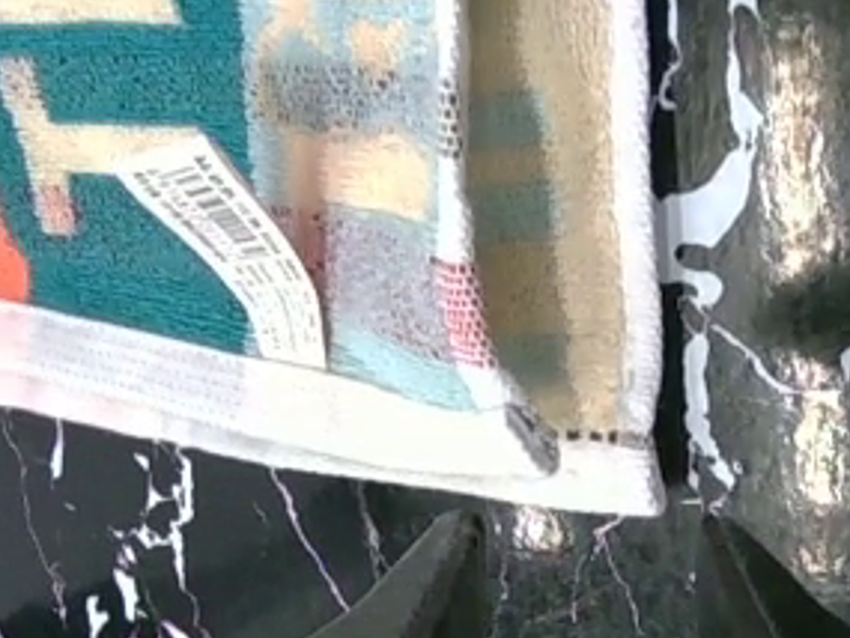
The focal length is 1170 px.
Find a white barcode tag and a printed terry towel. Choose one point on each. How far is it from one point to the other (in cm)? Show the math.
White barcode tag: at (183, 180), depth ~ 21.0 cm
Printed terry towel: at (150, 126), depth ~ 21.0 cm
Gap across the image ~ 1.2 cm
Depth gap = 21.0 - 21.0 = 0.0 cm
Distance = sqrt(gap across the image**2 + depth gap**2) = sqrt(1.2**2 + 0.0**2) = 1.2 cm
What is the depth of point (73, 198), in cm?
22.4
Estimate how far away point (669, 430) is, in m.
0.192
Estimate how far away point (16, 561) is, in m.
0.312
